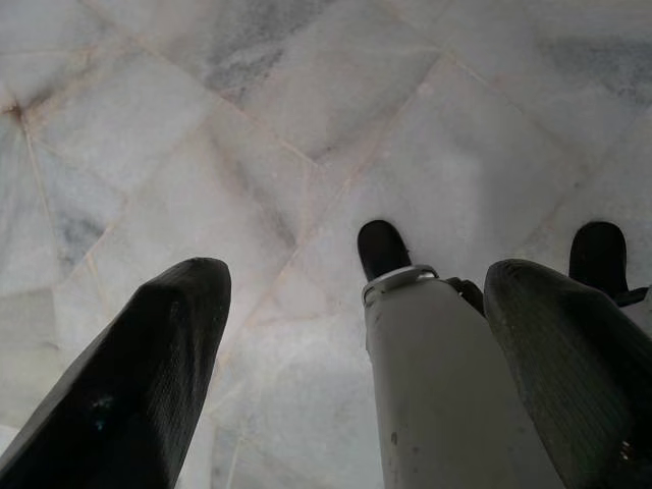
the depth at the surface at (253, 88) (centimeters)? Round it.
67 centimetres.
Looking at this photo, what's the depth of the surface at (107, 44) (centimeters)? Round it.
70 centimetres.
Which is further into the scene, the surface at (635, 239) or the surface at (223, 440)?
The surface at (223, 440).
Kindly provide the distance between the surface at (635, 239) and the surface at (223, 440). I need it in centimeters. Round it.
74 centimetres.
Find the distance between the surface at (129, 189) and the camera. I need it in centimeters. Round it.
71 centimetres.
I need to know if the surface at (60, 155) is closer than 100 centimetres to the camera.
Yes.
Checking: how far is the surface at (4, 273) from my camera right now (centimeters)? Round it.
76 centimetres.
